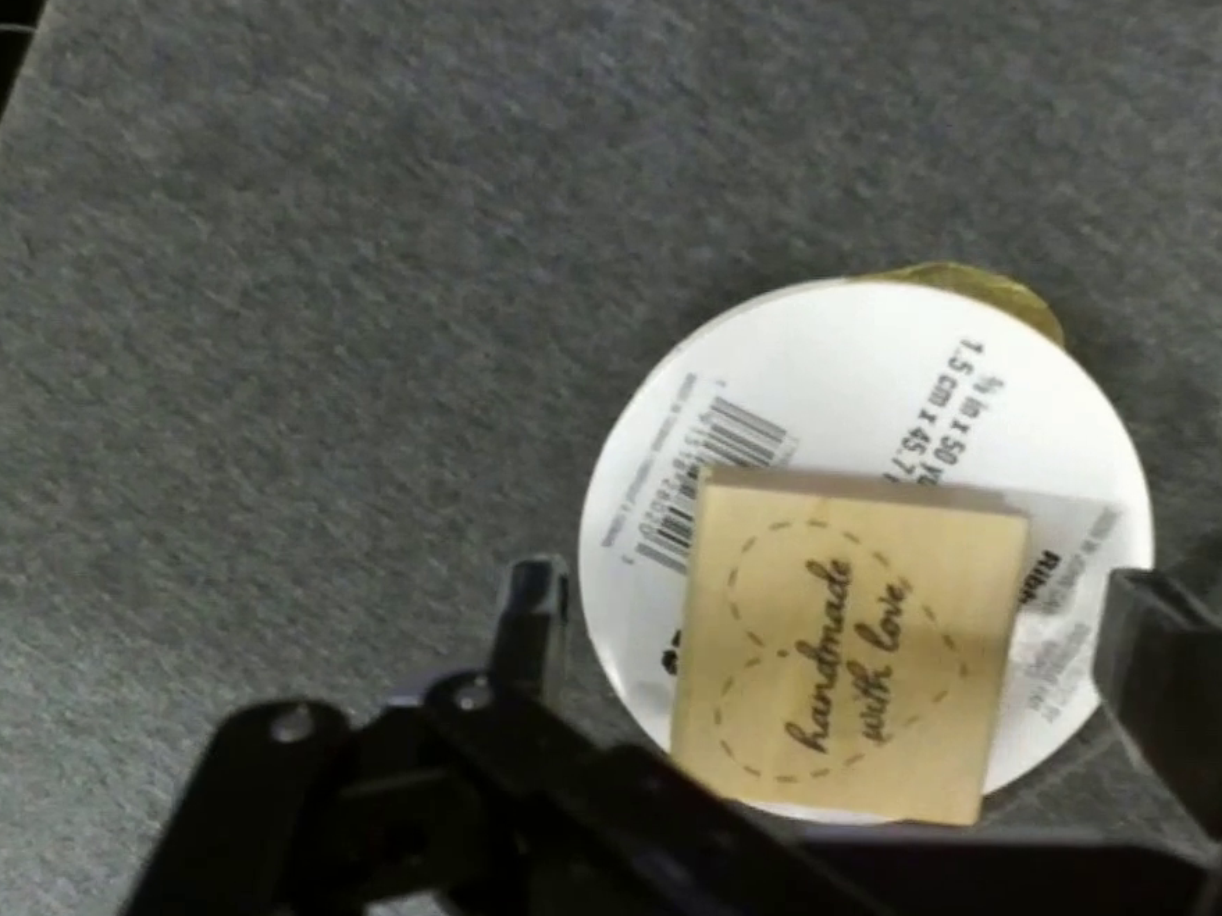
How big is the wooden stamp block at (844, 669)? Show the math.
True span ≈ 5.3 cm
Edges: (828, 806), (867, 479)
Span in pixels = √((867 - 828)² + (806 - 479)²) = 329 px
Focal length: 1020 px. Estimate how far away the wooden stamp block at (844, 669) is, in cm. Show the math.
Depth = focal length × true span / span in pixels = 1020 × 5.3 / 329 = 16.4 cm
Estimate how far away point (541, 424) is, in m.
0.20
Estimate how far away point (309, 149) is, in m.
0.19
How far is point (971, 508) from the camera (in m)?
0.16
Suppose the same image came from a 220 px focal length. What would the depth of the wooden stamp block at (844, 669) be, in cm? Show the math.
Depth = focal length × true span / span in pixels = 220 × 5.3 / 329 = 3.5 cm
